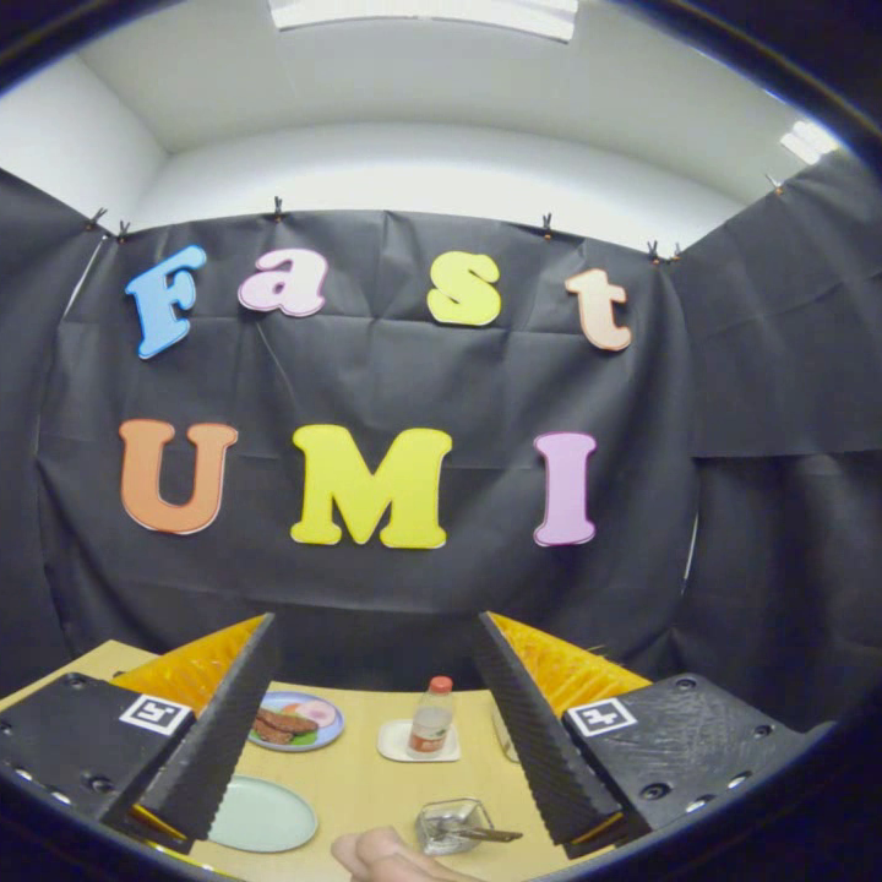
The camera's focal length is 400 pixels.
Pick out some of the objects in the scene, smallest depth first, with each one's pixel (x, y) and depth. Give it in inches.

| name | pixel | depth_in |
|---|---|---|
| bottle with red cap | [431, 722] | 16.8 |
| pink foam letter | [565, 455] | 33.0 |
| orange foam letter | [145, 440] | 33.3 |
| yellow foam letter | [406, 482] | 33.5 |
| orange foam letter | [595, 294] | 34.5 |
| yellow foam letter | [463, 293] | 35.3 |
| pink foam letter | [292, 281] | 35.3 |
| blue foam letter | [170, 284] | 35.6 |

